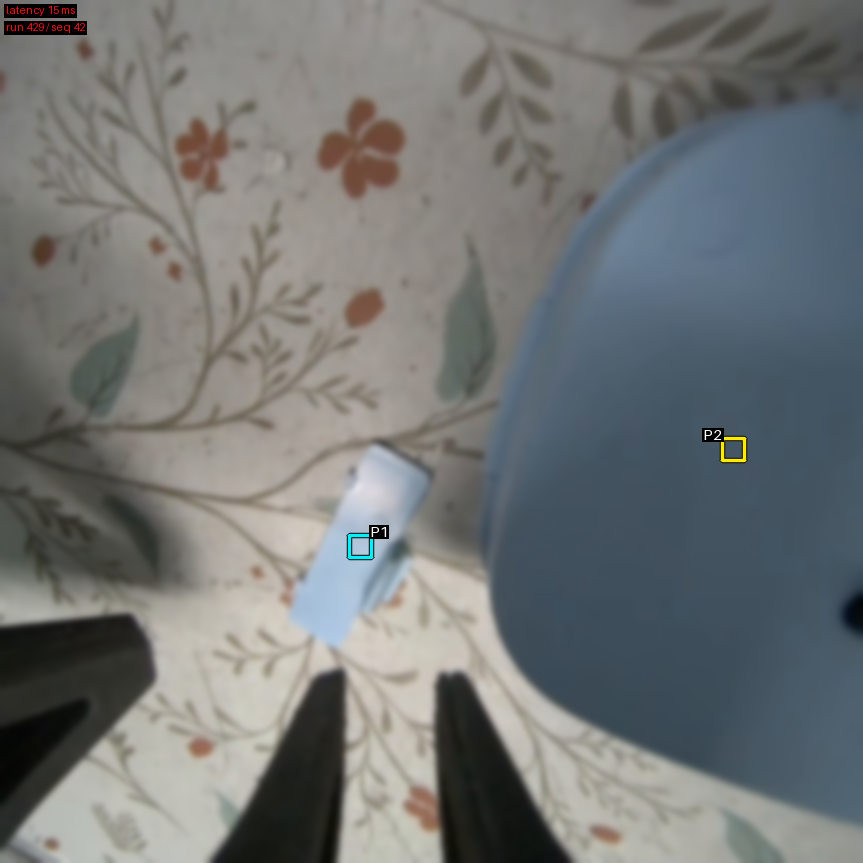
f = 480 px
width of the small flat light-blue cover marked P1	23mm
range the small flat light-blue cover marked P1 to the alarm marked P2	88mm
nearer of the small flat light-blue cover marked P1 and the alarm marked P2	the alarm
